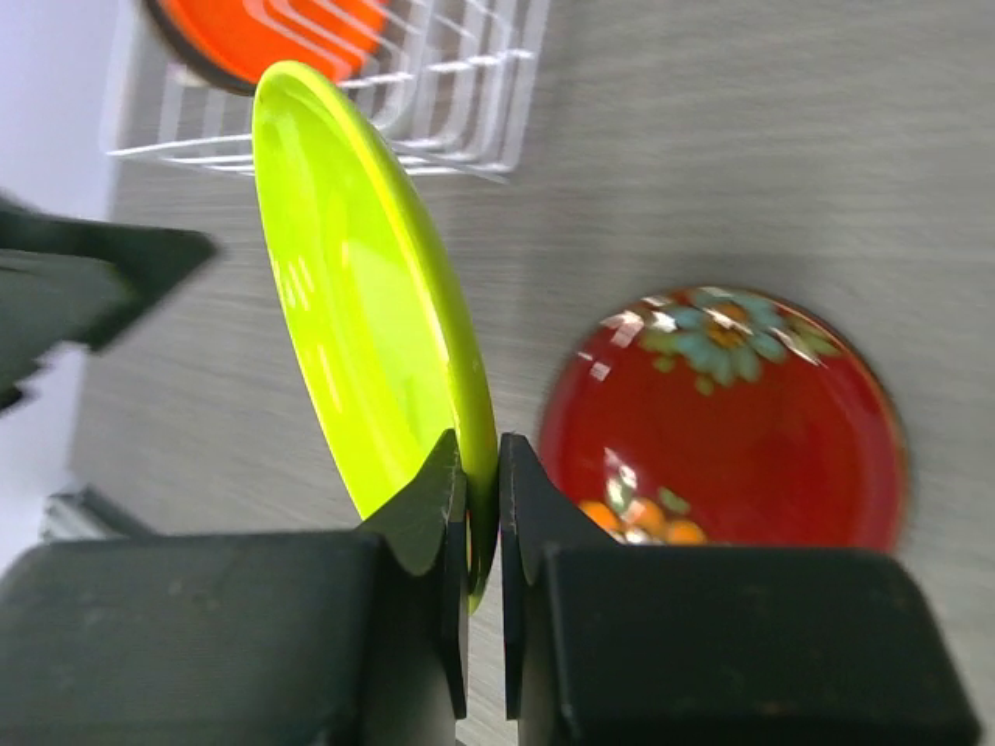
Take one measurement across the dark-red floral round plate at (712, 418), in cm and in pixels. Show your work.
Actual size ≈ 14.6 cm
Edges: (547, 411), (898, 421)
Size in the image = √((898 − 547)² + (421 − 411)²) = 351 px
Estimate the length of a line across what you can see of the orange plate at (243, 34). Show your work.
Actual size ≈ 12.5 cm
Edges: (192, 43), (377, 43)
Size in the image = 377 − 192 = 185 px
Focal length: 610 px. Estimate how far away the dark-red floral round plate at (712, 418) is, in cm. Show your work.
Distance from the camera = focal length × actual size ÷ size in the image = 610 × 14.6 ÷ 351 = 25.4 cm
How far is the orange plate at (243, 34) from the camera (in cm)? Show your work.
Distance from the camera = focal length × actual size ÷ size in the image = 610 × 12.5 ÷ 185 = 41.2 cm
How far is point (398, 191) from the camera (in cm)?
10.2
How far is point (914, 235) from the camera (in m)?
0.23
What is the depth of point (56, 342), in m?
0.18
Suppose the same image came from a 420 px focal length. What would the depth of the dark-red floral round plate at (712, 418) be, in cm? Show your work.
Distance from the camera = focal length × actual size ÷ size in the image = 420 × 14.6 ÷ 351 = 17.5 cm
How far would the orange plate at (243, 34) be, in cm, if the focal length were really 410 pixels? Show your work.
Distance from the camera = focal length × actual size ÷ size in the image = 410 × 12.5 ÷ 185 = 27.7 cm
